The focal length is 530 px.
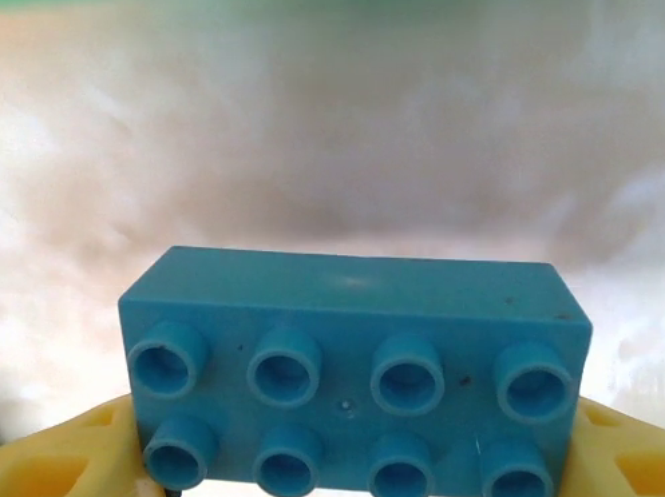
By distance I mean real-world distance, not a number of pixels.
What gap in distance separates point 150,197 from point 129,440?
0.069m

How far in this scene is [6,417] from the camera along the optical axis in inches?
6.04

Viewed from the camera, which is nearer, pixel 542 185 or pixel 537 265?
pixel 537 265

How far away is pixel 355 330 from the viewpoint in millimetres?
71

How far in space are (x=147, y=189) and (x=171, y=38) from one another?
0.036 m

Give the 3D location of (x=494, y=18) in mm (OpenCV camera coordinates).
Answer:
(35, -49, 109)

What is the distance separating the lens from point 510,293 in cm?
7.6

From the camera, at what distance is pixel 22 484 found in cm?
6.7

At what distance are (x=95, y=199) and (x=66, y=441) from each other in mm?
72

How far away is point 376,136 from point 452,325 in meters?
0.061

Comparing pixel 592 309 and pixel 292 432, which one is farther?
pixel 592 309

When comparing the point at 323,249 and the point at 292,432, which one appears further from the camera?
the point at 323,249

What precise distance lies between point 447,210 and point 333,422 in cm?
6.3

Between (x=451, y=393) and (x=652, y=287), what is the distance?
7.6 centimetres

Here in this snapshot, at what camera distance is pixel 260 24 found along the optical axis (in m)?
0.116

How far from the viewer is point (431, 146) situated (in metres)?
0.118

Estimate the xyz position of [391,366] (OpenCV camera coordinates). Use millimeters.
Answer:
(8, 15, 68)

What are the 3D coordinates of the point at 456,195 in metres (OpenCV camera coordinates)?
(0.029, -0.012, 0.121)

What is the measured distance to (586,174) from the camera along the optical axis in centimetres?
11.6

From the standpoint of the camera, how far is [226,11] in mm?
116

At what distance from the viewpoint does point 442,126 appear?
11.7 cm
